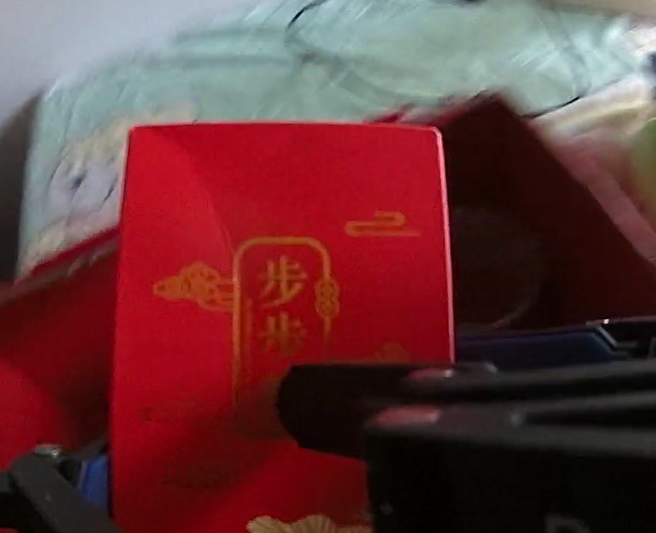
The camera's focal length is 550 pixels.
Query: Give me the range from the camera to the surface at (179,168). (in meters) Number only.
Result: 0.120
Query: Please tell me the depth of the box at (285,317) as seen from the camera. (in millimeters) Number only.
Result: 115
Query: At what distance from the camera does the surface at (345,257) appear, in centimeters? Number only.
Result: 11.8
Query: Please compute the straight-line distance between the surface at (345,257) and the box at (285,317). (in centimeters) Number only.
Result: 1.8
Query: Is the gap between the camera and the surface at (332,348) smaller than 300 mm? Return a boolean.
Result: true
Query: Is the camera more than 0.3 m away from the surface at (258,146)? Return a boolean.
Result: false
